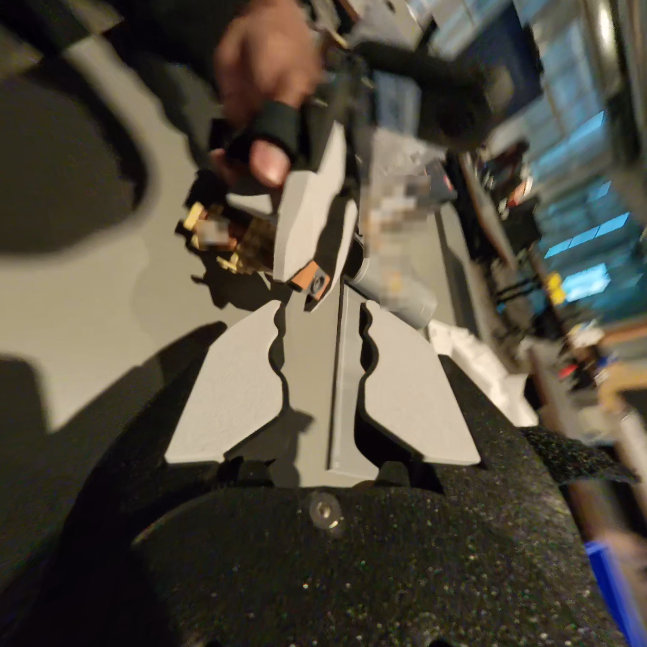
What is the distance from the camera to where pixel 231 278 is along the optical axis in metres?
0.207

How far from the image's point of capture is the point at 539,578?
0.043 m

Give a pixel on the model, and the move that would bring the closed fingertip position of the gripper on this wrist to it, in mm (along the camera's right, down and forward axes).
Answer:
(245, 245), offset (-45, -36, 14)

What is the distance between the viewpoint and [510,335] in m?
4.500

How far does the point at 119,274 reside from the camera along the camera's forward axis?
156 mm

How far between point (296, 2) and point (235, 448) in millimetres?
252

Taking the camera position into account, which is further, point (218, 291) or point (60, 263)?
point (218, 291)

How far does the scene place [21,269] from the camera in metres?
0.128

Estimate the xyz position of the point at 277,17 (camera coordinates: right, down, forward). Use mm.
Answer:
(-27, -177, 157)

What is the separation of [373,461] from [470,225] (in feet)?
9.117

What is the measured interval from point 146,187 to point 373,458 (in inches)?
8.64

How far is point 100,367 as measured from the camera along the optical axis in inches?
5.33

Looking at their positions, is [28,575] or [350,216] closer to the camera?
[28,575]

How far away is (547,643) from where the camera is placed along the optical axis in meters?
0.037

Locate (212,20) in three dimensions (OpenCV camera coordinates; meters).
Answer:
(-0.071, -0.193, 0.173)

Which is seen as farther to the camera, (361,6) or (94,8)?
(361,6)

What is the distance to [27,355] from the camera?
11.9 cm

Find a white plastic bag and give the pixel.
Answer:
(472,367)

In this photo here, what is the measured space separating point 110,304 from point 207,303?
0.176ft
